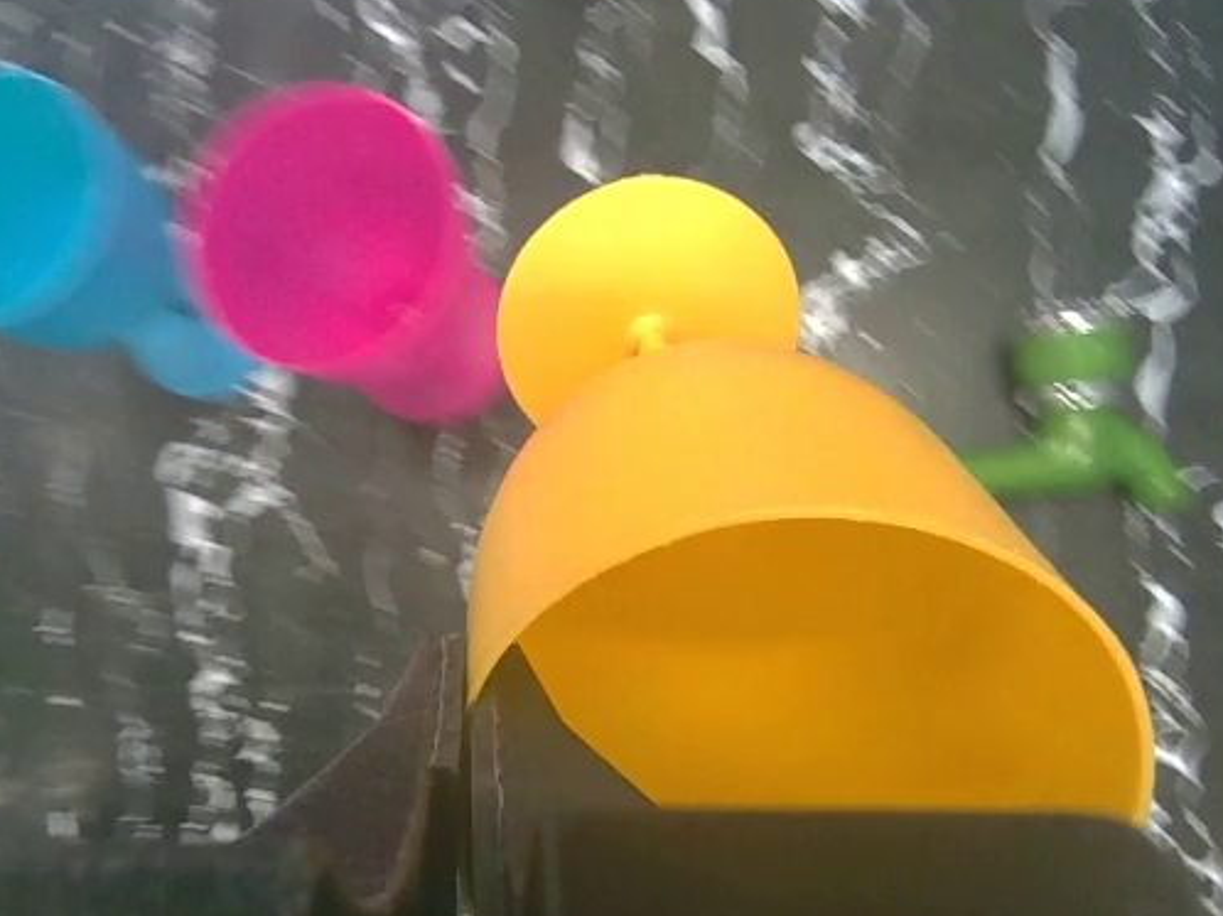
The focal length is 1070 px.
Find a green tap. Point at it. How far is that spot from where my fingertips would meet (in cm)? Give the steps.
Where the fingertips would meet: pixel (429, 650), depth: about 14.9 cm
Green tap: pixel (1086, 453), depth: about 40.6 cm
Forward = object depth - fingertip depth = 40.6 - 14.9 = 25.7 cm
Right of the fingertips: about 23.8 cm
Down from the fingertips: about -4.5 cm
Straight-line distance = sqrt(forward^2 + right^2 + down^2) = sqrt(25.7^2 + 23.8^2 + (-4.5)^2) = 35.3 cm
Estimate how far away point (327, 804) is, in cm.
8.7
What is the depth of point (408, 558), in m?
0.47
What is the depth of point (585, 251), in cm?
24.8
